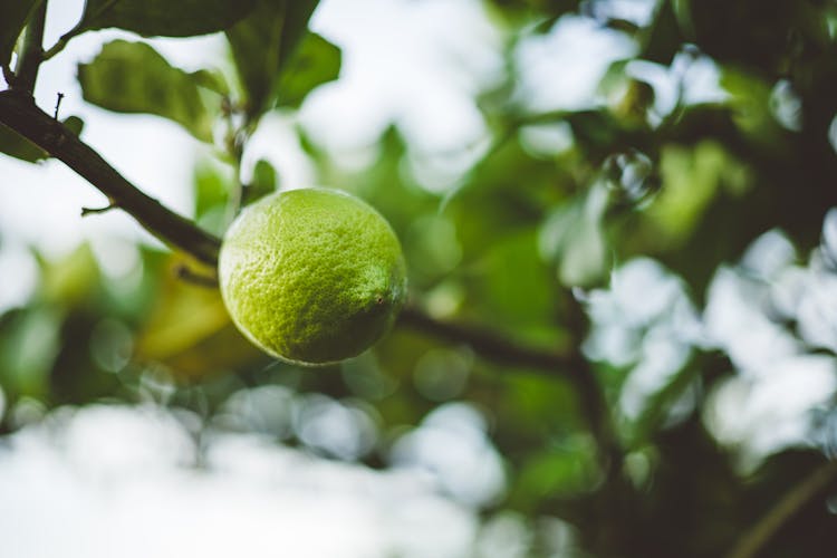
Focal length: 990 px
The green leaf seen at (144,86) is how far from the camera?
Maybe 33.6 cm.

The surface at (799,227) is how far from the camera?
Maybe 41.6 cm.

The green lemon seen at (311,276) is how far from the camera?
Maybe 29.6 cm.

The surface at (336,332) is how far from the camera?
Maybe 29.5 cm.

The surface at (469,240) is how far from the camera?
Maybe 46.3 cm.

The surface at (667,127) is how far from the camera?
Maybe 38.1 cm.

